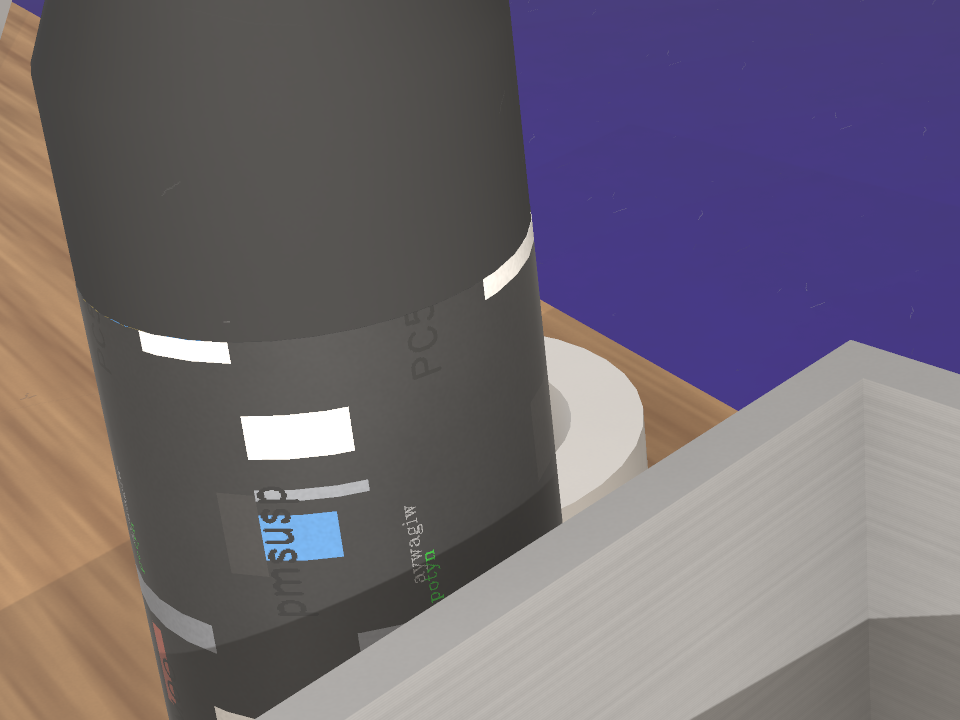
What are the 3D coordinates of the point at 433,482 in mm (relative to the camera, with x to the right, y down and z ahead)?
(-7, 19, 329)

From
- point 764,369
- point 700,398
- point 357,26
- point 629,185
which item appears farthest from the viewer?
point 629,185

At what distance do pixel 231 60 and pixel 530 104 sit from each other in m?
2.236

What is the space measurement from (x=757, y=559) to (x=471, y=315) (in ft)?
0.204

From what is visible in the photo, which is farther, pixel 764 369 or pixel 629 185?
pixel 629 185

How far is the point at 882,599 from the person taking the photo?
363mm

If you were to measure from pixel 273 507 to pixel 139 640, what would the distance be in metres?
0.199

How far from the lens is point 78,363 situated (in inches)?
25.67

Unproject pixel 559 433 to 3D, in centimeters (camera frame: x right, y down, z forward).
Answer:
(2.1, 2.0, 56.2)

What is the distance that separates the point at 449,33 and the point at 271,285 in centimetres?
4.5

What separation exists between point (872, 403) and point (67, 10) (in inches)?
5.68

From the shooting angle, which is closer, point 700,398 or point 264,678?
point 264,678

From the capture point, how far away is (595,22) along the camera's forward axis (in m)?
2.758

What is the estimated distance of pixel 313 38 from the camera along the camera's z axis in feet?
0.970

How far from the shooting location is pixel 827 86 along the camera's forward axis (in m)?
2.463

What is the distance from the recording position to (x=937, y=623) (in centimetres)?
35.5

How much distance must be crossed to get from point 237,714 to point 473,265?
8.9 cm

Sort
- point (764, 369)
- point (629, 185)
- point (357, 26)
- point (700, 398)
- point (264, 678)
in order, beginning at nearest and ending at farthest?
point (357, 26), point (264, 678), point (700, 398), point (764, 369), point (629, 185)

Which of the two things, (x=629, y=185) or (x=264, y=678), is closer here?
(x=264, y=678)

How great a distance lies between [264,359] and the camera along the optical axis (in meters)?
0.314

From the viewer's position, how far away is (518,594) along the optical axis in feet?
0.982

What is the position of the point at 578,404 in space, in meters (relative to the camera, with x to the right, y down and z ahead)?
(0.026, 0.012, 0.545)

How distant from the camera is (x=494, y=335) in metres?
0.329
